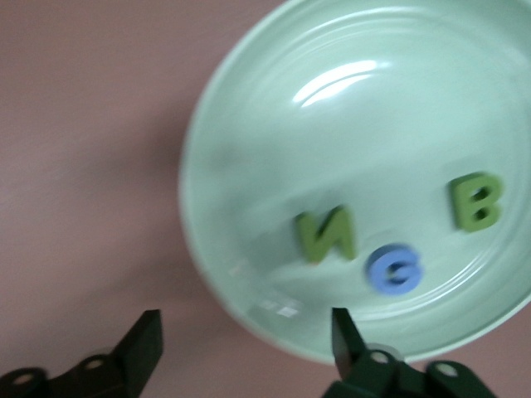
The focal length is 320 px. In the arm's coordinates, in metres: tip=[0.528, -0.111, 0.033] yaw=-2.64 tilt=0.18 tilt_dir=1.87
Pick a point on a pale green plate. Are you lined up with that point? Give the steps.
Pale green plate: pixel (354, 104)
Spot straight below the gripper: (248, 302)
Gap right in the image ~ 0.057 m
Gap up in the image ~ 0.103 m
Image right, in the arm's axes = (cos(yaw), sin(yaw)) = (cos(-2.64), sin(-2.64)) = (-0.877, -0.481)
Image up, in the arm's axes = (-sin(yaw), cos(yaw)) = (0.481, -0.877)
Move = gap right * image right + gap up * image up = 0.057 * (-0.877, -0.481) + 0.103 * (0.481, -0.877) = (0.000, -0.118) m
Target = tip + move = (0.528, -0.111) + (0.000, -0.118) = (0.528, -0.229) m
Distance to move = sqrt(0.000**2 + (-0.118)**2) = 0.118 m
Lined up (within 0.02 m)? 0.118 >= 0.02, so no
